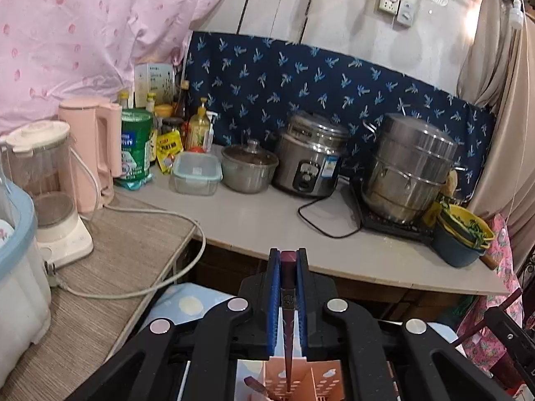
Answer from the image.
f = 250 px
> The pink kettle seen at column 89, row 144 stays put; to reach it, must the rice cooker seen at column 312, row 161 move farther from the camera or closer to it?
closer
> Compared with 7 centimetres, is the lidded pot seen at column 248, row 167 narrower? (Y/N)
N
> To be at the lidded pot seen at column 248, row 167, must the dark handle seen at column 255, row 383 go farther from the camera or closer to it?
farther
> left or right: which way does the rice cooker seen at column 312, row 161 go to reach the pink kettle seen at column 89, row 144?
left
